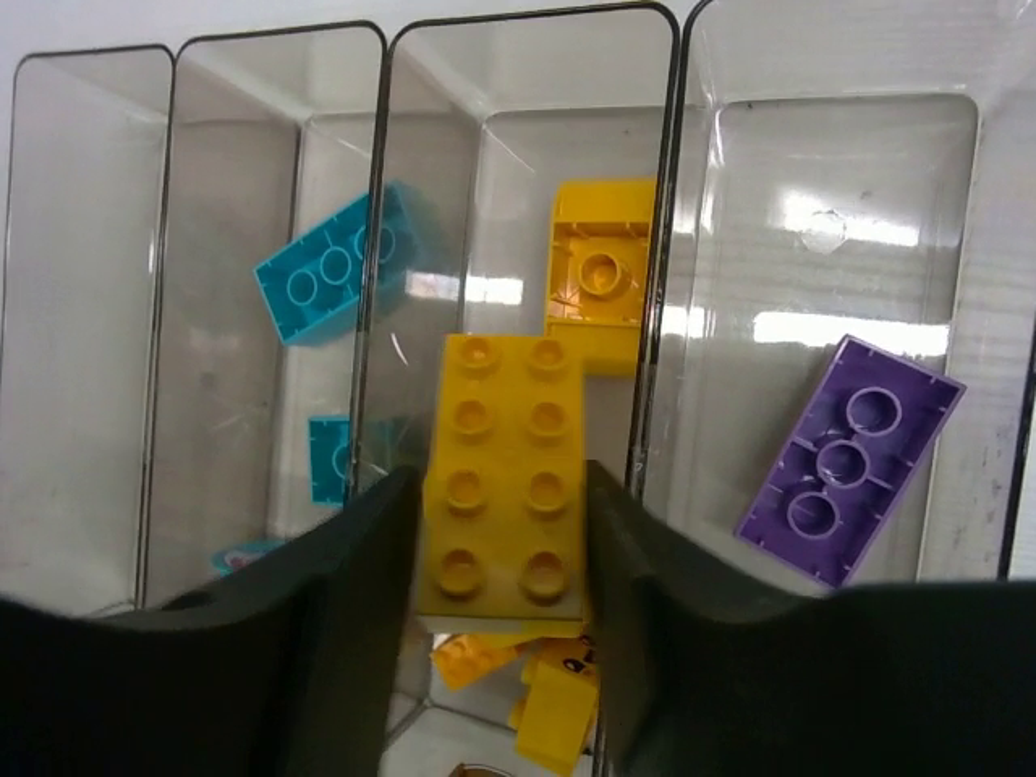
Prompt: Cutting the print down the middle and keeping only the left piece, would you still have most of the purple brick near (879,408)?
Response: No.

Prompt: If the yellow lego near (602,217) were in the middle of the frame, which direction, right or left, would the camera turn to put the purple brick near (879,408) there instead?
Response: Right.

